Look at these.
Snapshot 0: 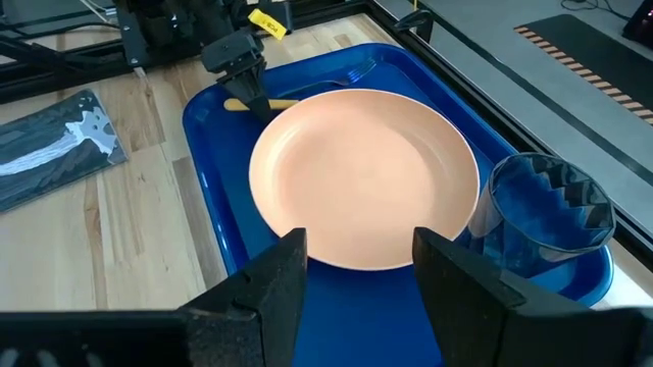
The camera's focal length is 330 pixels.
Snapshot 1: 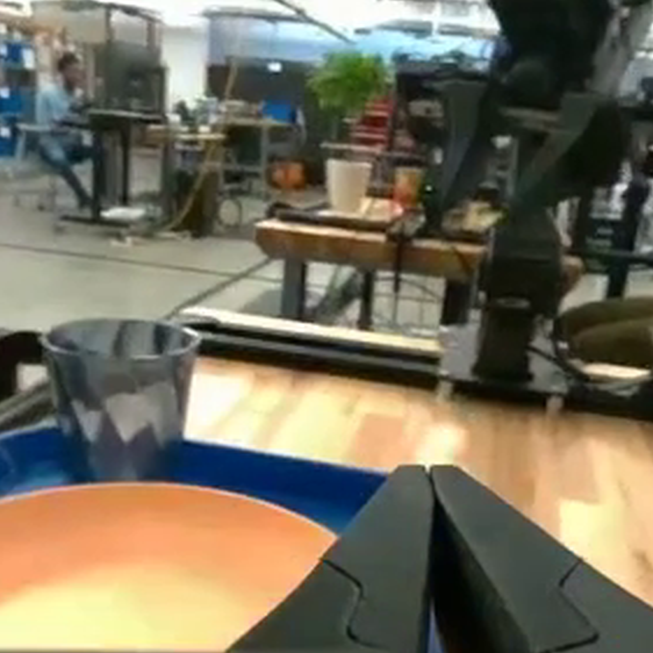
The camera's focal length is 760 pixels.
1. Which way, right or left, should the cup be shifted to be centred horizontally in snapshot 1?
Right.
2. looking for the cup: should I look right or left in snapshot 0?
Right.
